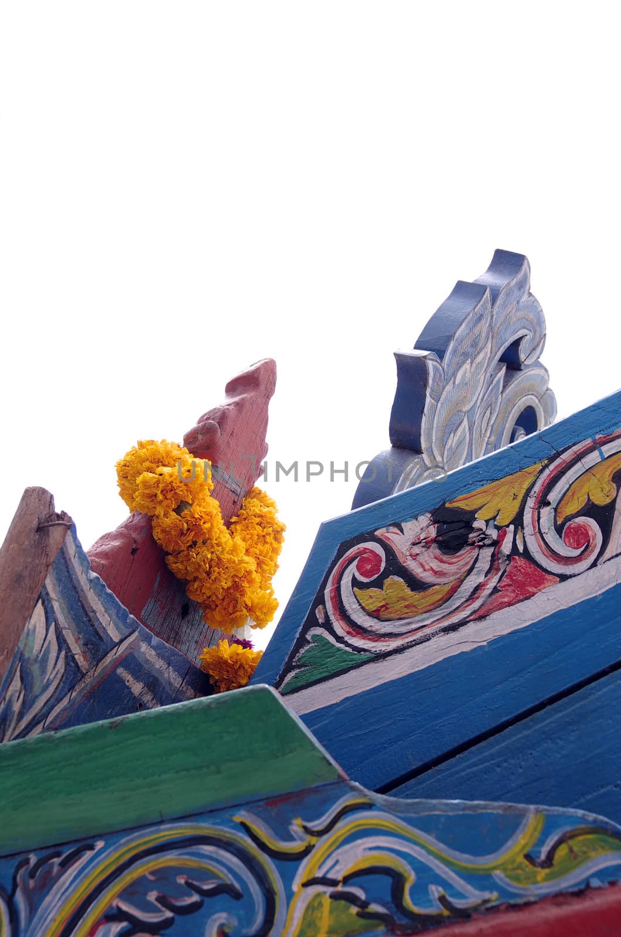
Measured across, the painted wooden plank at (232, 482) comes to 0.10 m.
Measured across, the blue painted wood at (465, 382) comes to 0.19 m.
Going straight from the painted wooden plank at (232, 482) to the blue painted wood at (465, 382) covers 0.31 m.
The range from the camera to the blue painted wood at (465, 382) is 1.53 m.
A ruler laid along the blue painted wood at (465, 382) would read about 0.35 m.
